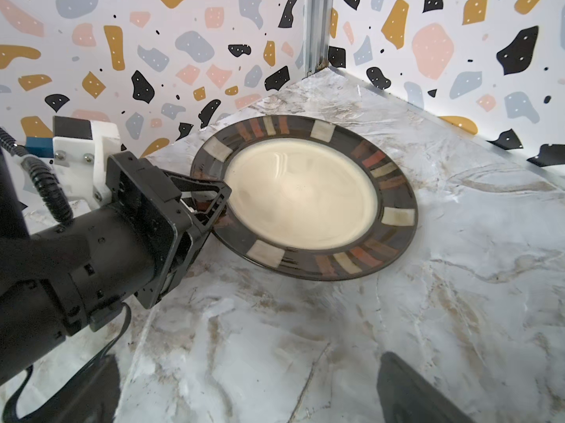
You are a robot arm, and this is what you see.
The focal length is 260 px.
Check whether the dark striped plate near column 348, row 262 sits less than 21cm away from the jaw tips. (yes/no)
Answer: yes
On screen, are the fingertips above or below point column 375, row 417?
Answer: above
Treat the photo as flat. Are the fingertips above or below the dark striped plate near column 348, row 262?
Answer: below
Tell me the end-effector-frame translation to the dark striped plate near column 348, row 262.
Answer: right 8.9cm, down 5.0cm, forward 12.8cm
